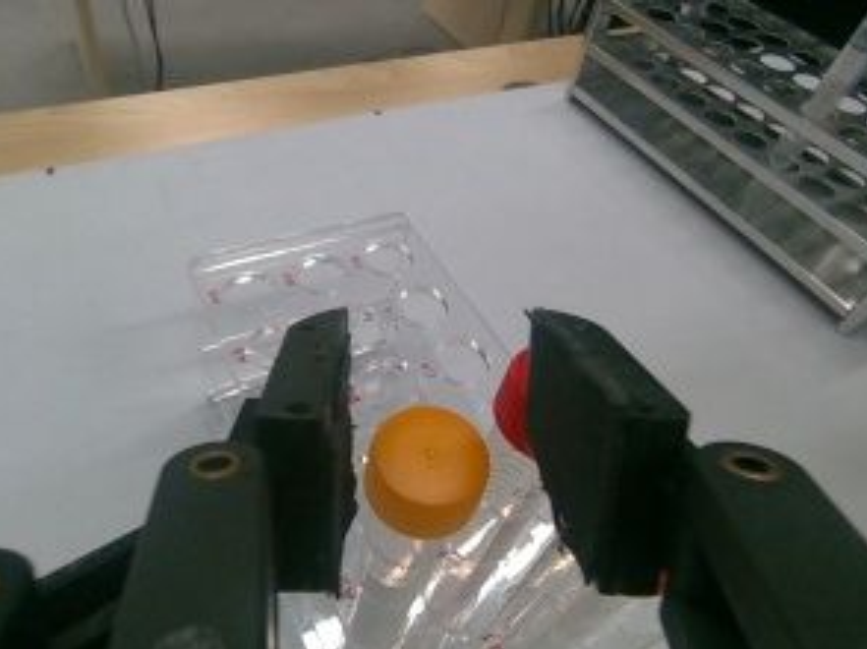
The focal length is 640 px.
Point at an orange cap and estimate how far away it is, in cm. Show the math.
Location: (426, 470)
Endpoints: (414, 538), (440, 408)
Apparent size = √((440 - 414)² + (538 - 408)²) = 133 px
Real size ≈ 2.2 cm
Distance = focal length · real size / apparent size = 640 · 2.2 / 133 = 10.6 cm
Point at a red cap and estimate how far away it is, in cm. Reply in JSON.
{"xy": [511, 405], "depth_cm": 10.0}
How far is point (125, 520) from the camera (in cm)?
22.0
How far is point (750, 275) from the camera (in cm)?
34.5
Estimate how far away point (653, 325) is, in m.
0.311
